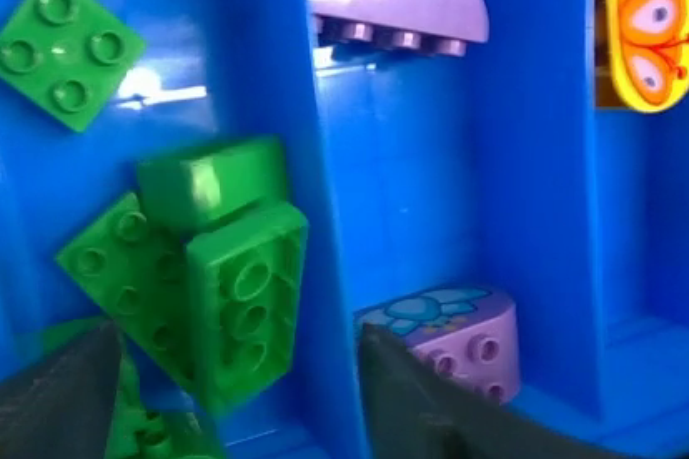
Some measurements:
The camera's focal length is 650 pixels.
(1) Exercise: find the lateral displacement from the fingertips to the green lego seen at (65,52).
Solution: 4.6 centimeters to the left.
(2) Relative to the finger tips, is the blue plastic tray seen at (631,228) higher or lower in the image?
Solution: Higher.
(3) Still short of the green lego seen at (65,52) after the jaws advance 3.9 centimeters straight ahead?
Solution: Yes.
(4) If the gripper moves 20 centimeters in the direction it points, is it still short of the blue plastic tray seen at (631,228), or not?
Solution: No.
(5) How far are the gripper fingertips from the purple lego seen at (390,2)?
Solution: Approx. 10.6 centimeters.
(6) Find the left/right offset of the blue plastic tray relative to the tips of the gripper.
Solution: 16.1 centimeters to the right.
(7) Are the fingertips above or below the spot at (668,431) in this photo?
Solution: Above.
